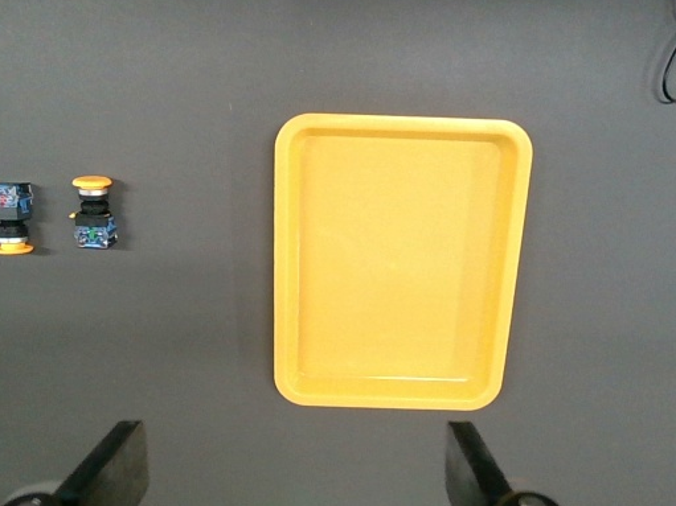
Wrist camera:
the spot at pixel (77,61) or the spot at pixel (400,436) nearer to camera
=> spot at pixel (77,61)
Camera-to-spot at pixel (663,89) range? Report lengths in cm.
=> 54
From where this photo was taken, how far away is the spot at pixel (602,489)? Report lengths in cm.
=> 67
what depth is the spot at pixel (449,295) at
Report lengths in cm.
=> 60
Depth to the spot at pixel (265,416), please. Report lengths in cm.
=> 64
